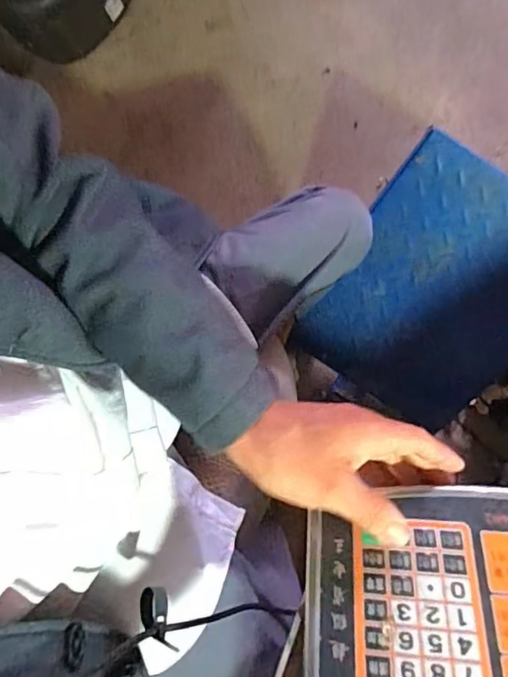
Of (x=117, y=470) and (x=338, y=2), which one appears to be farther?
(x=338, y=2)

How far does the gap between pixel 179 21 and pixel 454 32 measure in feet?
2.06

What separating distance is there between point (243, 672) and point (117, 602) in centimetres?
17.1

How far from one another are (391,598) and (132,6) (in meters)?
1.18

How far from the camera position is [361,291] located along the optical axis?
0.84m

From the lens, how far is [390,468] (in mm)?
387

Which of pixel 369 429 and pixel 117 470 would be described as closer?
pixel 369 429

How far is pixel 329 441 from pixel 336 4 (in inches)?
42.61

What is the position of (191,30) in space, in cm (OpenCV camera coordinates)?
(-14.1, -69.0, 103.1)

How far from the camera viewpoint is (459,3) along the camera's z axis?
3.386ft

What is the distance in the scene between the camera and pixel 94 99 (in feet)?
3.34

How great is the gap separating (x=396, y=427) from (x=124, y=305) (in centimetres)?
19.8

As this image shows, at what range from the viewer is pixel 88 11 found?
0.88 metres

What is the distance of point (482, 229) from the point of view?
72.8 cm

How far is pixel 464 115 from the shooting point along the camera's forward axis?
1.03 metres

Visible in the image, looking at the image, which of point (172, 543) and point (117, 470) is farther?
point (172, 543)

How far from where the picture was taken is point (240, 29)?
102.7cm

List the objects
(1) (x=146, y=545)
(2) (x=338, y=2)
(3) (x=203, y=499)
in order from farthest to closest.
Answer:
1. (2) (x=338, y=2)
2. (3) (x=203, y=499)
3. (1) (x=146, y=545)

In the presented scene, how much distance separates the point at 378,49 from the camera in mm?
1038

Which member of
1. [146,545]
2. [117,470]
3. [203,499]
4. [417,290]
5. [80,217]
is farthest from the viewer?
[417,290]

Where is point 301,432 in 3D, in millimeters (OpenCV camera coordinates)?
(30, 56, 320)

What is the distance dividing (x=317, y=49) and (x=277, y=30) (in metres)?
0.10

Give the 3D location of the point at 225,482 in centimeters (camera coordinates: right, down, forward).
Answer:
(-2.9, 14.3, 53.8)
